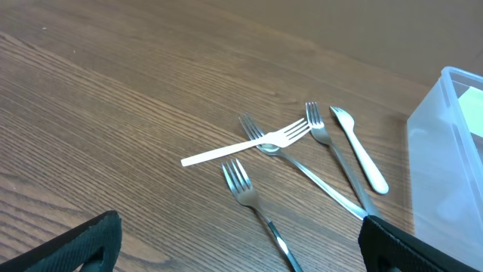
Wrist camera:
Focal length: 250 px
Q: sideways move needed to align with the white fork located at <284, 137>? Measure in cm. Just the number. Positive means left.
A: -5.6
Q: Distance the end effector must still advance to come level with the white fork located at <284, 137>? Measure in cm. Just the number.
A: 22.2
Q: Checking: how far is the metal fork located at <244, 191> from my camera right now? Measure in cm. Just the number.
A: 25.9
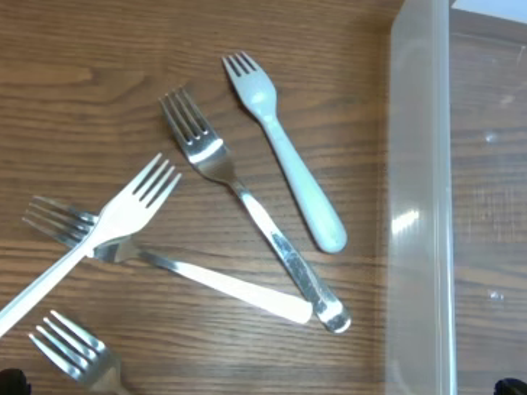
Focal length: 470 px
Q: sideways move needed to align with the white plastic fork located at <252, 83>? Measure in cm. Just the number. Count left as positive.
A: +0.7
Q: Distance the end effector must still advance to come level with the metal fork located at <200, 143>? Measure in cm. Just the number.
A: 23.6
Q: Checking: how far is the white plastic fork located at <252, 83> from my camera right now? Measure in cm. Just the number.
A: 32.7
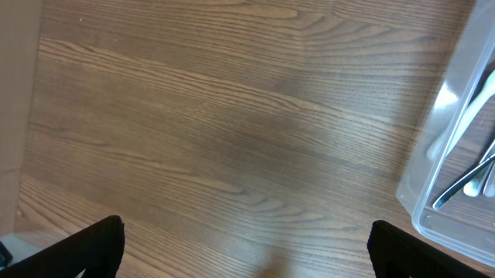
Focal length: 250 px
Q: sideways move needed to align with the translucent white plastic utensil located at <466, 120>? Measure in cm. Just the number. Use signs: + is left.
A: -29.0
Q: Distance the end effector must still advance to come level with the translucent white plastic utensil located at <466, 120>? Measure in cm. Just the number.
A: 23.7
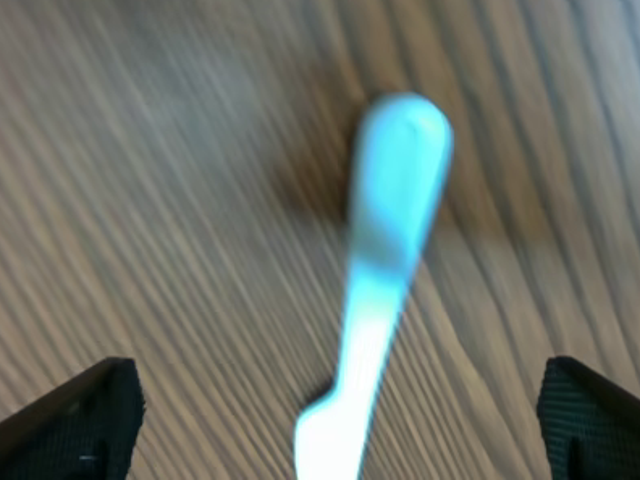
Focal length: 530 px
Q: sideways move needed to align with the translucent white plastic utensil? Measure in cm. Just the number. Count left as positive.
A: -1.8
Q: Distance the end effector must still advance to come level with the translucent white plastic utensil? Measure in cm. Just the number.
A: 5.4
